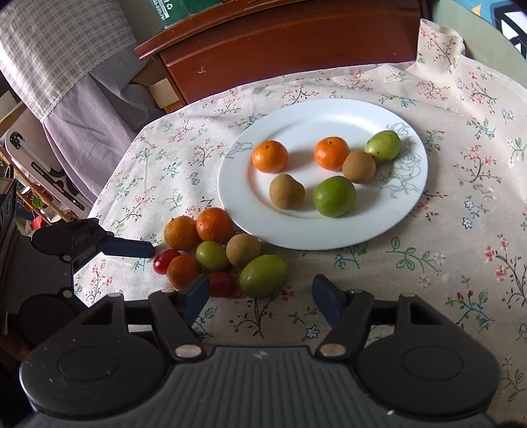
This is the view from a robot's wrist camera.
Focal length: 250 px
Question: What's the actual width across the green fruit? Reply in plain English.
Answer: 3.6 cm or so.

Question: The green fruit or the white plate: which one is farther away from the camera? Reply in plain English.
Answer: The farther one is the white plate.

